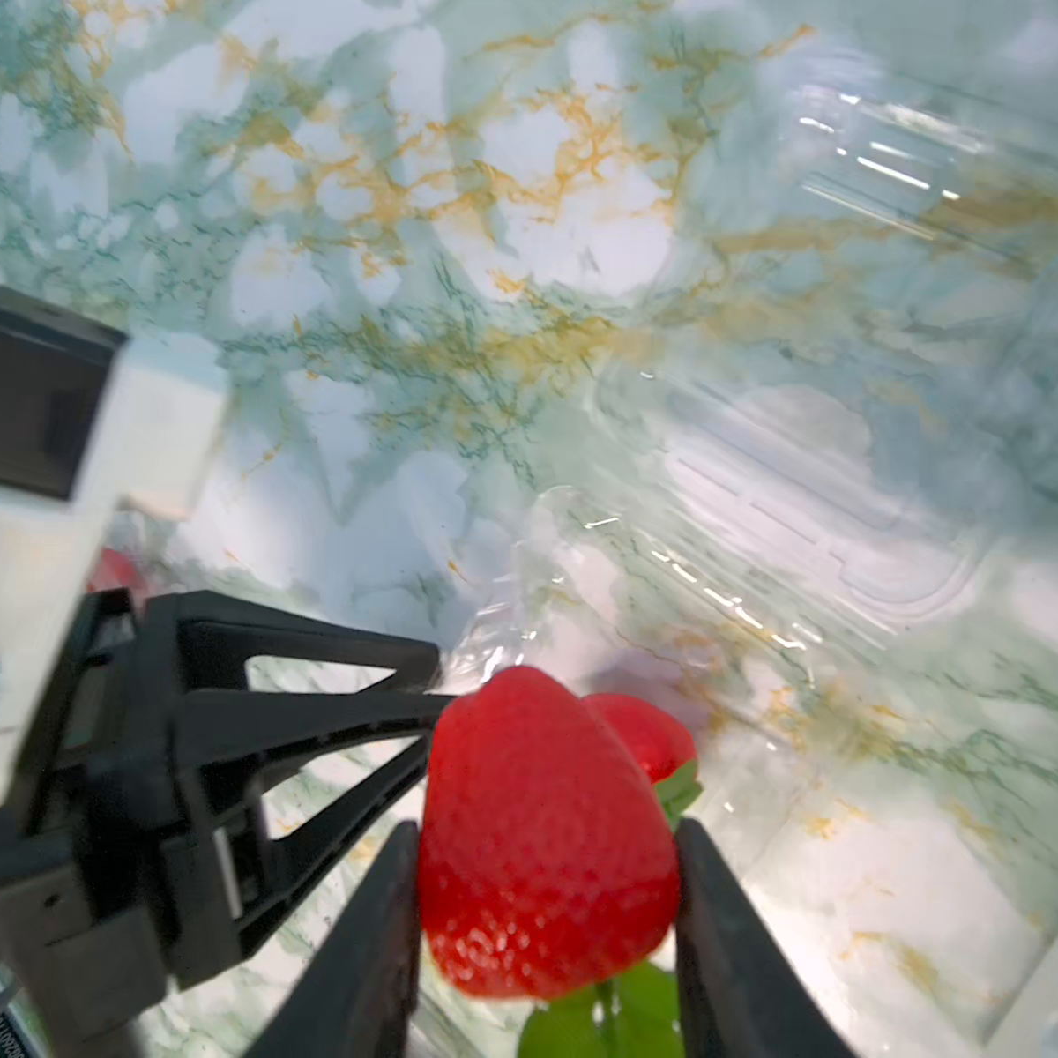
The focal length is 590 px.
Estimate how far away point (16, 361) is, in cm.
10.7
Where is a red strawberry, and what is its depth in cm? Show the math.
Position in the image: (545, 843)
Edge pixels: (418, 877), (651, 788)
Span in the image = √((651 - 418)² + (877 - 788)²) = 249 px
Physical span ≈ 3.6 cm
Depth = focal length × physical span / span in the image = 590 × 3.6 / 249 = 8.5 cm
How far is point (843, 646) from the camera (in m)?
0.158
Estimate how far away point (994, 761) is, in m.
0.144
